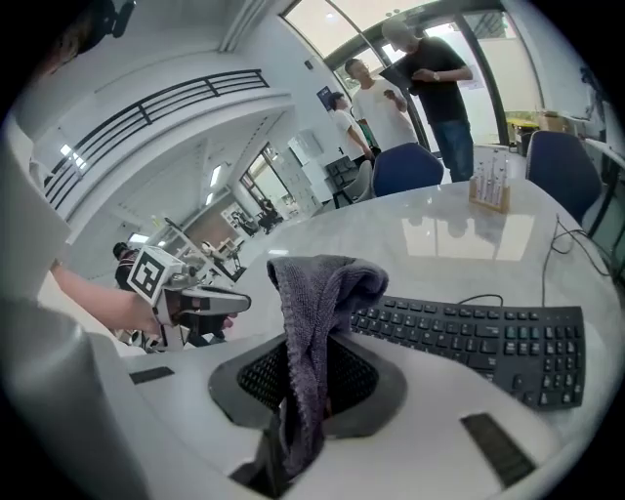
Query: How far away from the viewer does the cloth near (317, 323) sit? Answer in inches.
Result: approx. 3.3 in
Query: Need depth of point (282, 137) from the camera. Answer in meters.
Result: approx. 3.120 m
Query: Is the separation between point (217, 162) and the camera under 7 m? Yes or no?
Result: yes
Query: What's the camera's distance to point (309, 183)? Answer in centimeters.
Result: approx. 339.0 cm
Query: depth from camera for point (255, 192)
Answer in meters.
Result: approx. 5.143 m
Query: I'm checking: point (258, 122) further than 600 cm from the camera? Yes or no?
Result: no
